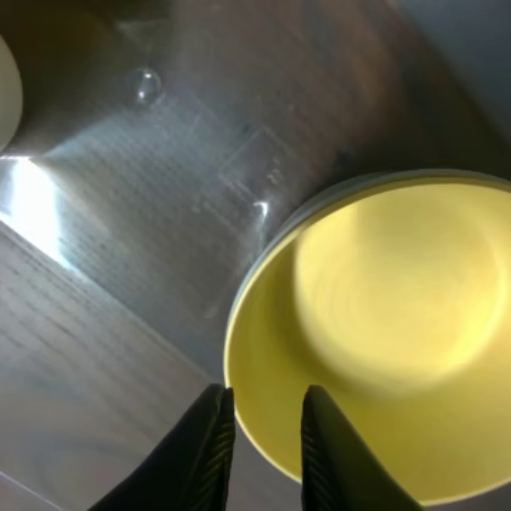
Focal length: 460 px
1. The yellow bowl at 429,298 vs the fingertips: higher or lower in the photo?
Higher.
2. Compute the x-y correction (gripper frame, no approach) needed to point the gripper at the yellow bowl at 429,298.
6.9 cm to the right, 2.5 cm down.
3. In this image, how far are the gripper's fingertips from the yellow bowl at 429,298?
12.0 cm.
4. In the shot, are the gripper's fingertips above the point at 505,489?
Yes.
